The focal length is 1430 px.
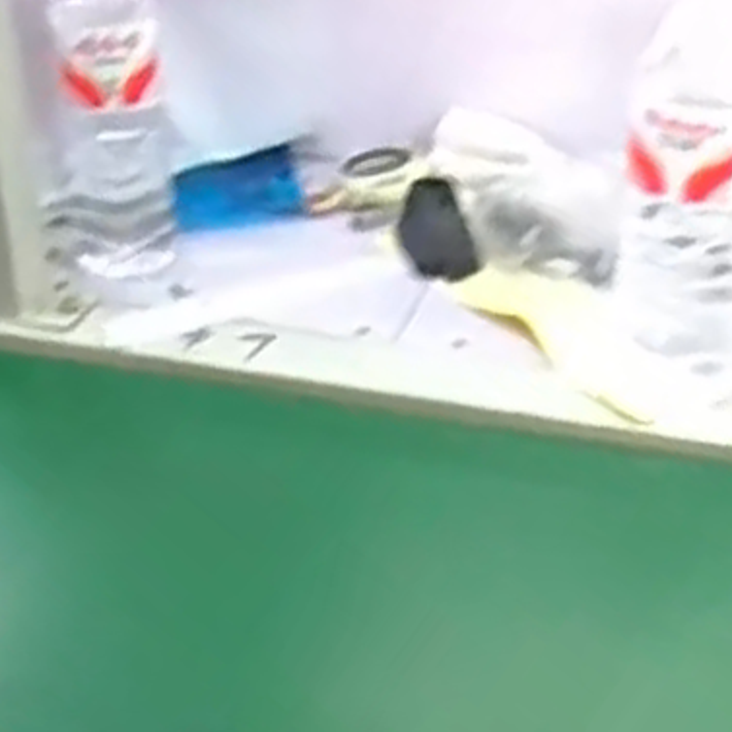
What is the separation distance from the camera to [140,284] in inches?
33.43

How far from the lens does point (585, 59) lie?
0.913 m

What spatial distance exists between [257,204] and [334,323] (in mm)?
173

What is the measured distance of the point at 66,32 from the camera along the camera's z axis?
2.569ft

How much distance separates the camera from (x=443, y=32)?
36.53 inches

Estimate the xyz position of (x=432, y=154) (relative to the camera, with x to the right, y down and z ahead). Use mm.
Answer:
(43, -140, 955)

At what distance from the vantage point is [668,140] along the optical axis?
671mm

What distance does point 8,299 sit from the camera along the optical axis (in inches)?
32.23

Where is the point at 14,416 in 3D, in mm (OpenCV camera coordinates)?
(-173, 25, 701)

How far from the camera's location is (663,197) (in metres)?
0.682

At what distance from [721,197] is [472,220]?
0.721ft

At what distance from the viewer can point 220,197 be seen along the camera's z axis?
0.955m

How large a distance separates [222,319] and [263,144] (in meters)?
0.216

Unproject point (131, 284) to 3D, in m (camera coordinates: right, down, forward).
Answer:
(-0.139, -0.048, 0.849)

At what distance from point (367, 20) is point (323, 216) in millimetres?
127

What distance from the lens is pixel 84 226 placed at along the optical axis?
885 mm
